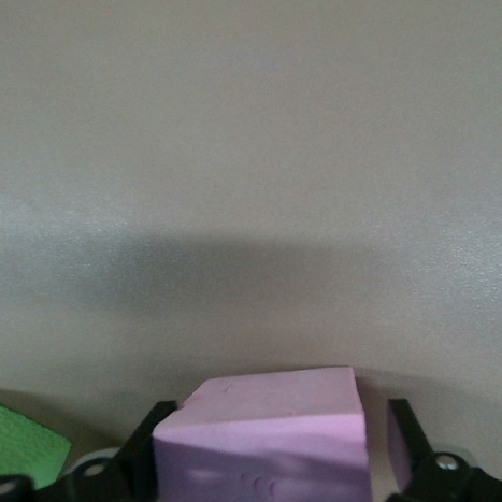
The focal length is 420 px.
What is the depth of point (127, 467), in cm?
11.5
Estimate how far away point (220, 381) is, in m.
0.173
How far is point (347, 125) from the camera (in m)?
0.180
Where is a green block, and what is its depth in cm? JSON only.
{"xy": [5, 443], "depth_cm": 16.6}
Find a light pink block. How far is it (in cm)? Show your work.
Pixel: (257, 445)
Edges: (156, 459), (365, 440)
Apparent size = sqrt((365 - 156)^2 + (459 - 440)^2) = 210 px
True size: about 6.2 cm
Depth = focal length * true size / apparent size = 420 * 6.2 / 210 = 12.4 cm
